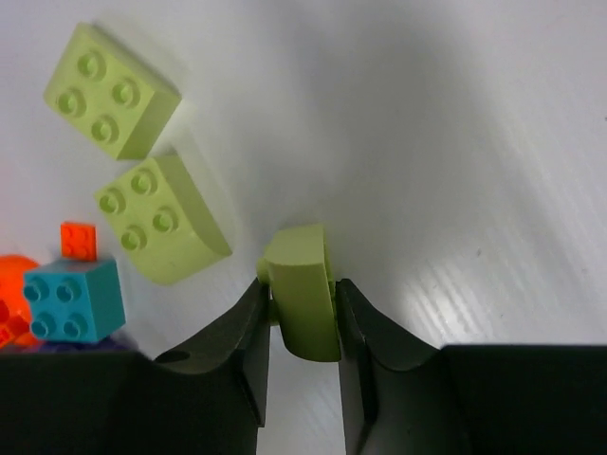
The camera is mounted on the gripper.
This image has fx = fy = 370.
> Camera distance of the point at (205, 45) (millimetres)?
143 mm
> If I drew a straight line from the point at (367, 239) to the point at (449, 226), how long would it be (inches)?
1.2 in
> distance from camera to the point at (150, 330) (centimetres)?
17.3 cm
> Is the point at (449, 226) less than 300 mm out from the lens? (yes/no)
Yes
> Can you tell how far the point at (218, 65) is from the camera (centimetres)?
14.4 cm
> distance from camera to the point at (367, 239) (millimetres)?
147 mm
